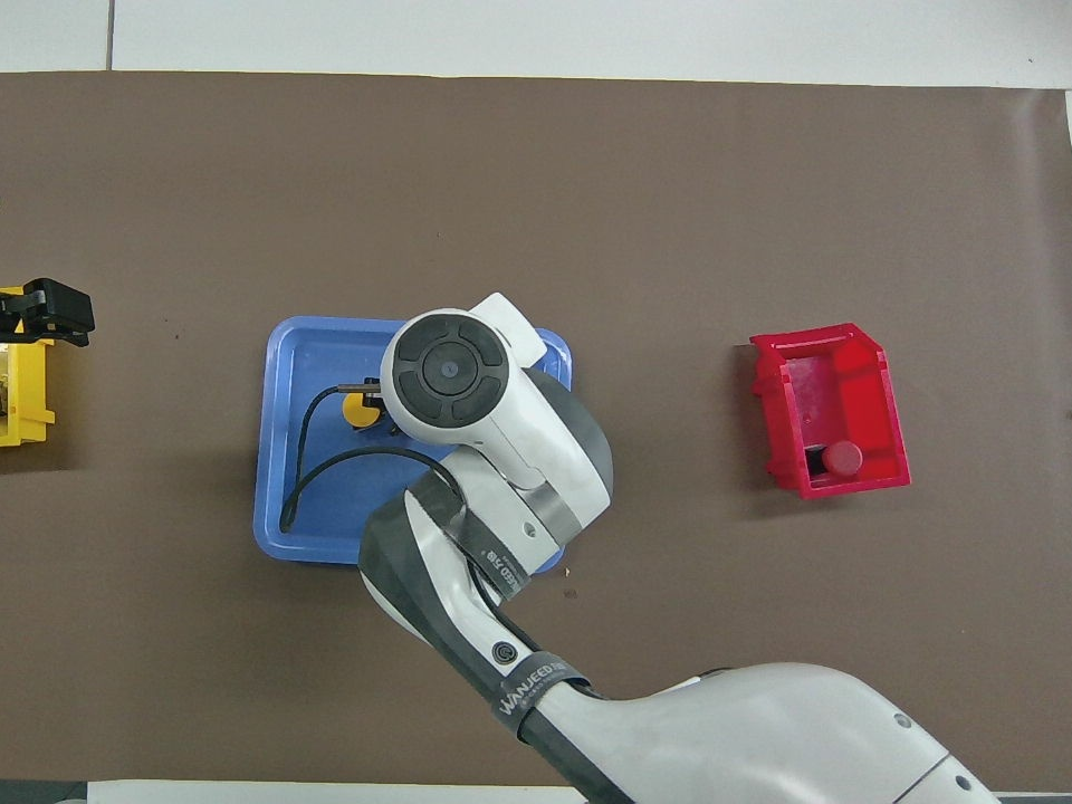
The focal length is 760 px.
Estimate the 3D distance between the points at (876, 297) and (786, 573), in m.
0.332
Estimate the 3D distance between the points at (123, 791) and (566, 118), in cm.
88.9
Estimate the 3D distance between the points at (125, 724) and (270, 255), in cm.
53.5
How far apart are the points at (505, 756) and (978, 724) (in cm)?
50.5
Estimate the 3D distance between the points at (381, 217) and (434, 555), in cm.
52.2
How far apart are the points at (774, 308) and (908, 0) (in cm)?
41.9
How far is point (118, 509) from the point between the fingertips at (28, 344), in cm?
27.5
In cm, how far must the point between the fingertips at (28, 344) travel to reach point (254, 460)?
28.4
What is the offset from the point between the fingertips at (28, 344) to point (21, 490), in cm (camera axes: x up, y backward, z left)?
-14.4, -21.9, 12.2
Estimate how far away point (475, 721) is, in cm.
81.6
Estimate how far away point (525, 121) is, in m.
0.892
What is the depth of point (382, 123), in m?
0.892
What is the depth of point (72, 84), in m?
0.897
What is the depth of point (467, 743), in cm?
81.4
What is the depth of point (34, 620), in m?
0.821
